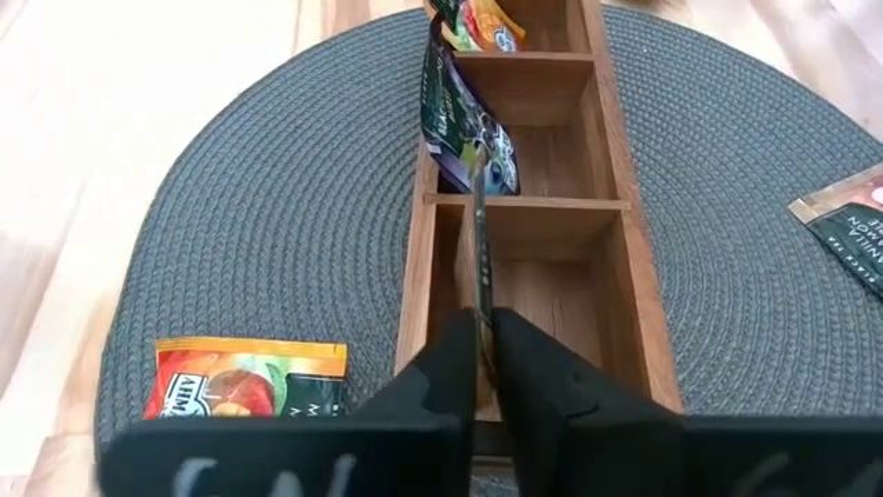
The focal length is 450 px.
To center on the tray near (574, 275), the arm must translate right.
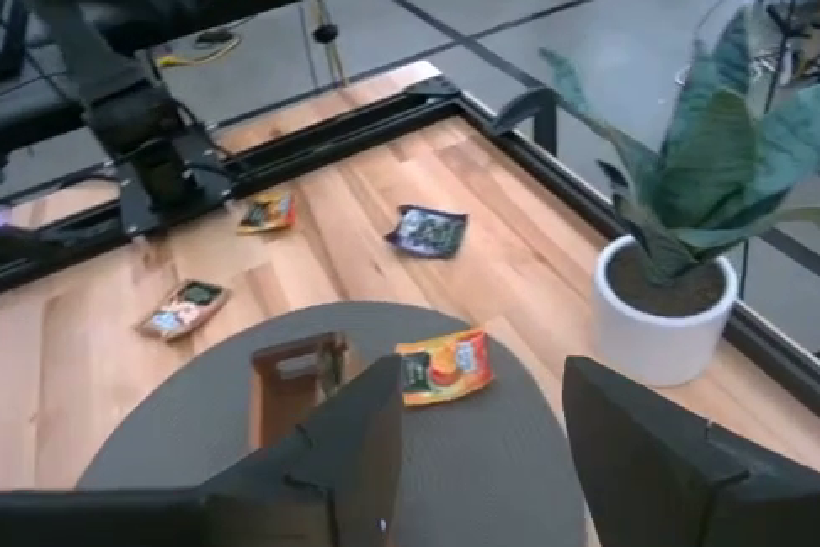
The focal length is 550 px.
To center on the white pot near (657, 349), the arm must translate right.
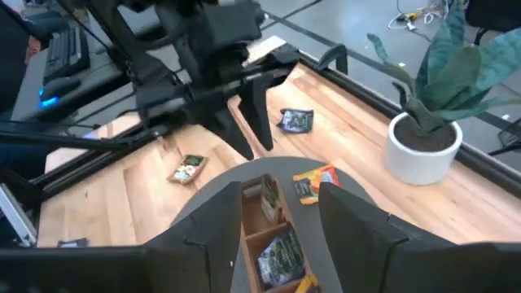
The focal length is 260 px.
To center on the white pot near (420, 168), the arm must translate right.
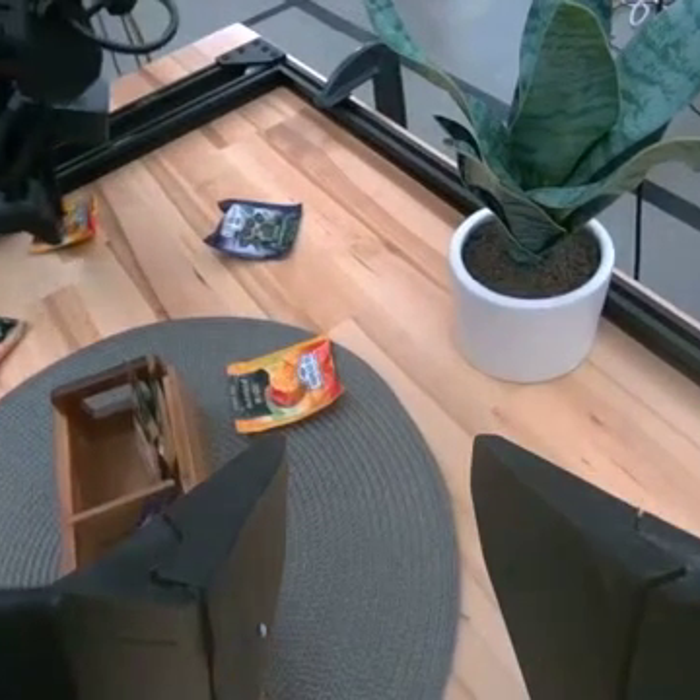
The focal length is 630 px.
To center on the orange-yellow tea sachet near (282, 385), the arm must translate left.
